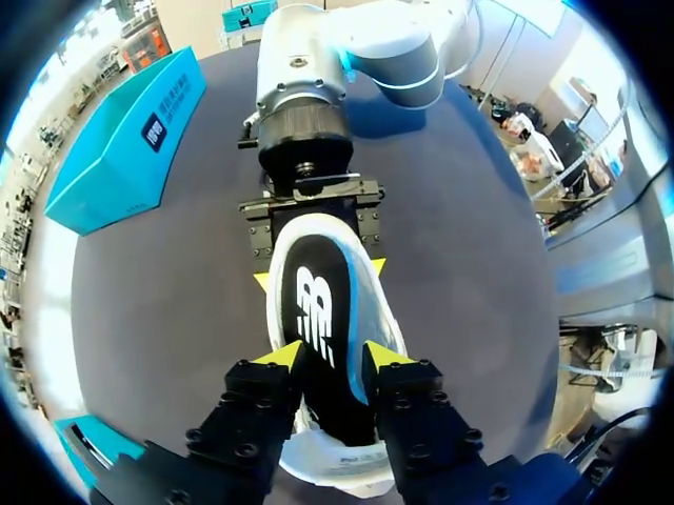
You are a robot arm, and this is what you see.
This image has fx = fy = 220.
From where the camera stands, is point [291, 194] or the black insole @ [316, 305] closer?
black insole @ [316, 305]
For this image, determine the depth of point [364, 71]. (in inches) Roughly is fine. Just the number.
8
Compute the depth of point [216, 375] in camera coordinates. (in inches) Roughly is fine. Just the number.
8
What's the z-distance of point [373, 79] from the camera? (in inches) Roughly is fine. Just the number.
9
